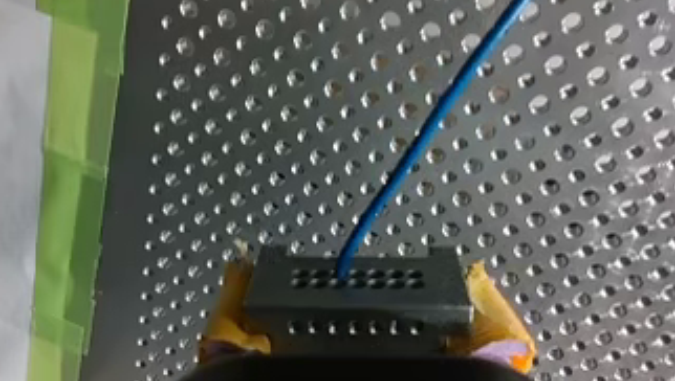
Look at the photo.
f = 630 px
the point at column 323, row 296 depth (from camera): 11.9cm
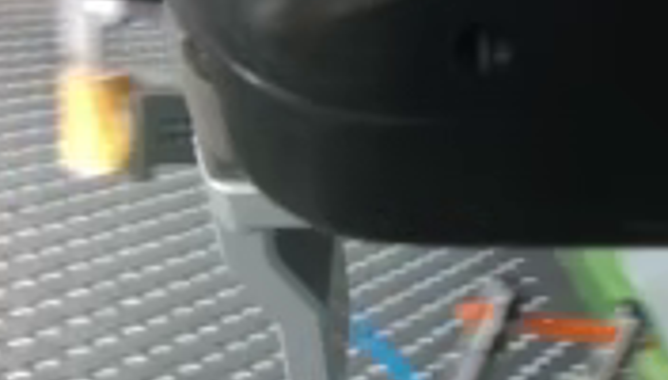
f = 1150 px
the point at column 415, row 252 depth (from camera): 59.3cm
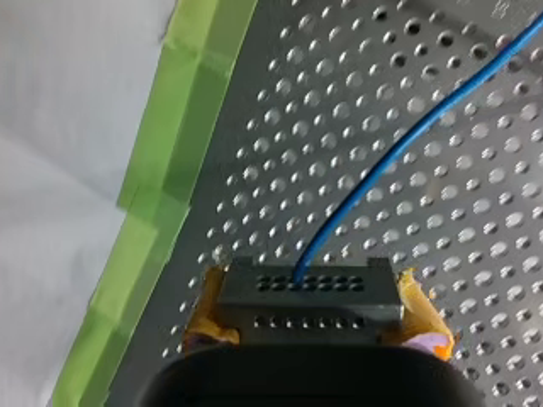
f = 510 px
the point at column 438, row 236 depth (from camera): 30.7cm
